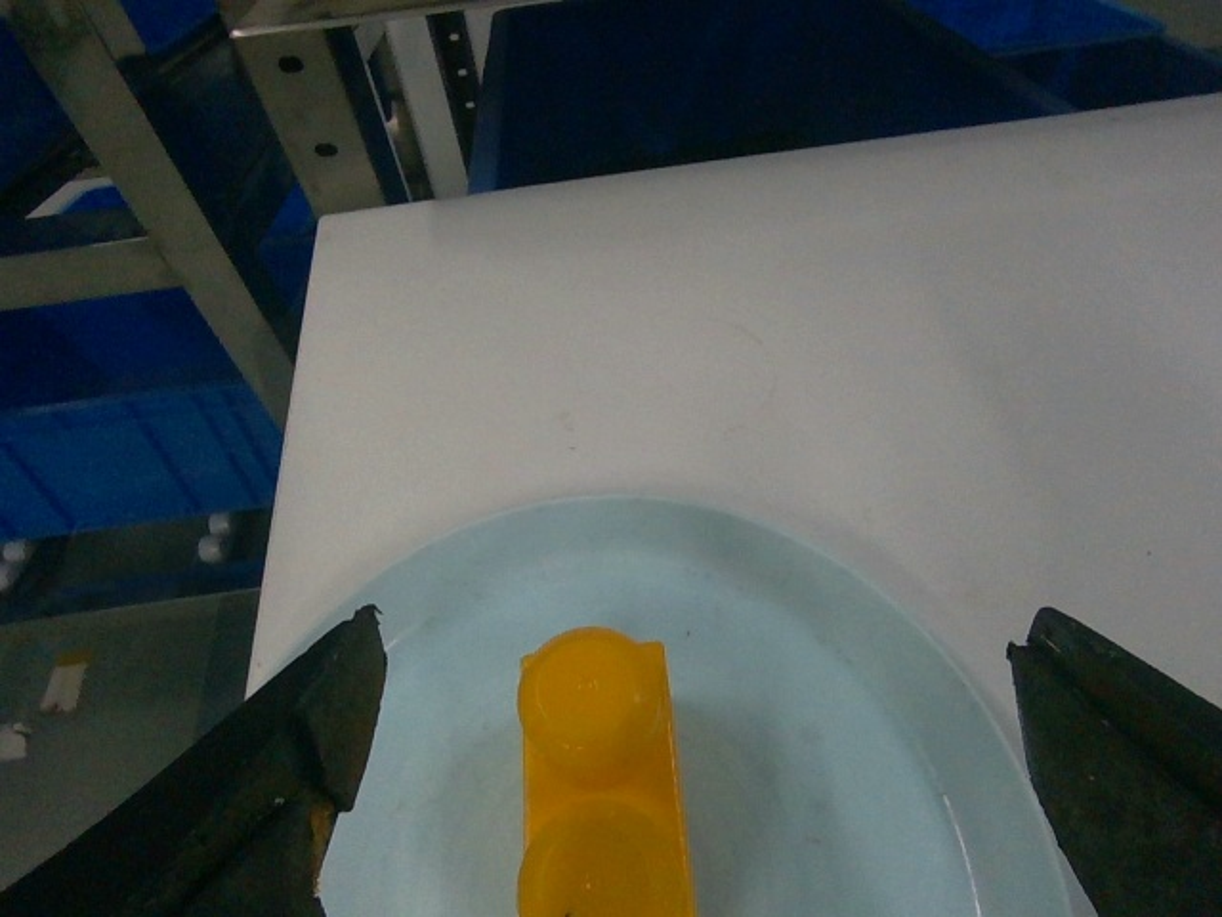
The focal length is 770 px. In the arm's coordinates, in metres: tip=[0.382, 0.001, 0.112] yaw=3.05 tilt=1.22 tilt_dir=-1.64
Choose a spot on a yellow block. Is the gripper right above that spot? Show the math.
Yellow block: at (596, 776)
Going straight down, the gripper lands at: (704, 841)
Offset right in the picture ≈ -0.018 m
Offset up in the picture ≈ -0.001 m
Picture right, in the arm's axes = (cos(yaw), sin(yaw)) = (cos(3.05), sin(3.05)) = (-0.996, 0.091)
Picture up, in the arm's axes = (-sin(yaw), cos(yaw)) = (-0.091, -0.996)
Move = offset right * picture right + offset up * picture up = -0.018 * (-0.996, 0.091) + (-0.001) * (-0.091, -0.996) = (0.018, -0.001) m
Target = tip + move = (0.382, 0.001) + (0.018, -0.001) = (0.400, 0.000) m
Distance to move = sqrt(0.018^2 + (-0.001)^2) = 0.018 m
Lined up (within 0.02 m)? 0.018 < 0.02, so yes
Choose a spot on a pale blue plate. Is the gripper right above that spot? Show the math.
Pale blue plate: at (804, 650)
Going straight down, the gripper lands at: (704, 841)
Offset right in the picture ≈ 0.030 m
Offset up in the picture ≈ 0.044 m
Picture right, in the arm's axes = (cos(yaw), sin(yaw)) = (cos(3.05), sin(3.05)) = (-0.996, 0.091)
Picture up, in the arm's axes = (-sin(yaw), cos(yaw)) = (-0.091, -0.996)
Move = offset right * picture right + offset up * picture up = 0.030 * (-0.996, 0.091) + 0.044 * (-0.091, -0.996) = (-0.034, -0.041) m
Target = tip + move = (0.382, 0.001) + (-0.034, -0.041) = (0.348, -0.040) m
Distance to move = sqrt((-0.034)^2 + (-0.041)^2) = 0.053 m
Lined up (within 0.02 m)? 0.053 >= 0.02, so no
